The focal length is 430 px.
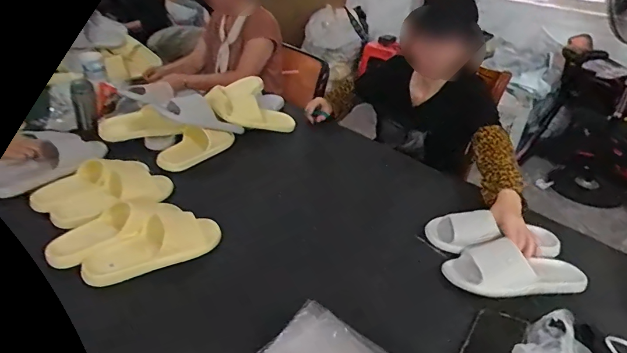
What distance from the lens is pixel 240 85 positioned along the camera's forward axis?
1348 millimetres

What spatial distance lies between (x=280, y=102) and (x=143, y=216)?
2.664 ft

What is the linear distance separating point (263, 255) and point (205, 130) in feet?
1.410

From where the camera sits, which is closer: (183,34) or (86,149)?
(86,149)

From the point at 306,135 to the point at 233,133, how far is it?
0.840ft

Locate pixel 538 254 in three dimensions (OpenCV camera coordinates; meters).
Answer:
(0.454, 0.157, 0.864)

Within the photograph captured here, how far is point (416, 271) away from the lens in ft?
2.687

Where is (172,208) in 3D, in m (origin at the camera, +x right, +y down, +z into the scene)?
(-0.295, 0.066, 0.893)

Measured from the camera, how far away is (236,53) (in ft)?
6.583

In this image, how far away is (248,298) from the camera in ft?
2.786

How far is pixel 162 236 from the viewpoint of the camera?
79.5 centimetres

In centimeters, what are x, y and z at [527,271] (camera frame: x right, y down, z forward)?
(38.1, 16.9, 76.1)

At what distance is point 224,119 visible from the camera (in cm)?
120.9

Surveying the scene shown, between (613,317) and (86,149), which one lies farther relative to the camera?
(86,149)

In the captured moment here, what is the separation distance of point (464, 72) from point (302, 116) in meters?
0.512

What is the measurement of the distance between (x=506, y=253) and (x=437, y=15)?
80.8 cm

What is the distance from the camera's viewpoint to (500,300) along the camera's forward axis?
0.762 metres

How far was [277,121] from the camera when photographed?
4.192 feet

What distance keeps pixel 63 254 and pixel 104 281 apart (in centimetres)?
10.8

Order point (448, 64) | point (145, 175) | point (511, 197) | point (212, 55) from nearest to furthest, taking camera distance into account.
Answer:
1. point (511, 197)
2. point (145, 175)
3. point (448, 64)
4. point (212, 55)

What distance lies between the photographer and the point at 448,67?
1336mm

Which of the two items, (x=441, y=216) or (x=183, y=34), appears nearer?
(x=441, y=216)

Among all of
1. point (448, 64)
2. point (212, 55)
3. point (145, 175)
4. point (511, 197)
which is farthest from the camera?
point (212, 55)
